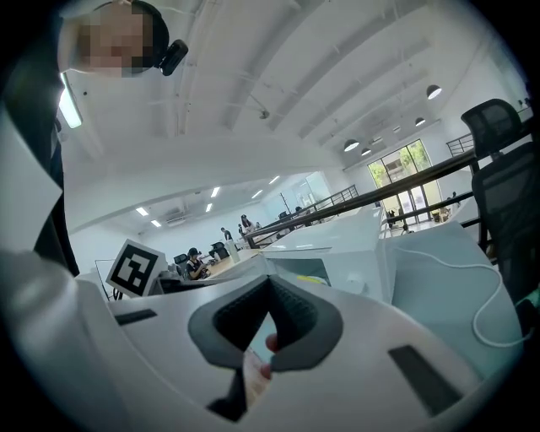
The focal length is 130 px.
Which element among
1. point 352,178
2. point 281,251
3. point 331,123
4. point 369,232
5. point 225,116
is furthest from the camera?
point 352,178

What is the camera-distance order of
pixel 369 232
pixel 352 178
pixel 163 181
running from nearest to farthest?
pixel 369 232
pixel 163 181
pixel 352 178

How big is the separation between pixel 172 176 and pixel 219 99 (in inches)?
72.64

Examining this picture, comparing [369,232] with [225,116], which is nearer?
[369,232]

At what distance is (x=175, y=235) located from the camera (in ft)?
15.650

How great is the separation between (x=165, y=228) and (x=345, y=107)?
8353 millimetres

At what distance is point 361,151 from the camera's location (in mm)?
5047

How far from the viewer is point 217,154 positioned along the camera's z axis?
8.835 feet

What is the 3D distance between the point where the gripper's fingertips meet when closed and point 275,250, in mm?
356

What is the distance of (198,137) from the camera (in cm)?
250.2

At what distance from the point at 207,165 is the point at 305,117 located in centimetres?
337.9

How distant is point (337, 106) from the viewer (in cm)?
304.4

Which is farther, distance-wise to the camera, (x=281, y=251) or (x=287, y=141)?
(x=287, y=141)

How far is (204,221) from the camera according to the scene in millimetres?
5192

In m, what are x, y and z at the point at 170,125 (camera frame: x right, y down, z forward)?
(-1.897, -1.675, 1.768)

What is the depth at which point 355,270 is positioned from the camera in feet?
0.687

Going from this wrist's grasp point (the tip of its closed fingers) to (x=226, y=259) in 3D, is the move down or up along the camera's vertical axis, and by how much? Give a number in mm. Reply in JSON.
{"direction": "down", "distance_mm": 751}

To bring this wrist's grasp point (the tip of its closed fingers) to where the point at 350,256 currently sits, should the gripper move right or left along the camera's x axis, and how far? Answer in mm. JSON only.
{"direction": "right", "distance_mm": 159}

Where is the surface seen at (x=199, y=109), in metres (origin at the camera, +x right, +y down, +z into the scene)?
(-1.439, -2.107, 1.959)

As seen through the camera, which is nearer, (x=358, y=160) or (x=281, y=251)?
(x=281, y=251)

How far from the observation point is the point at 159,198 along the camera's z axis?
6.185 ft

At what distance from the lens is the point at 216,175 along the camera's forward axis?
2.589 metres

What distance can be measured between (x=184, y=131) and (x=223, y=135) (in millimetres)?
1001

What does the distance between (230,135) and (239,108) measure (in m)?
0.810

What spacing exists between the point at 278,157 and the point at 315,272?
3820 millimetres

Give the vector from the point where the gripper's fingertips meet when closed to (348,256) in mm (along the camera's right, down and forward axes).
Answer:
(155, 29, 111)

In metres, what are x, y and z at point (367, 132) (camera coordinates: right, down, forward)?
(4.300, -3.622, 4.308)
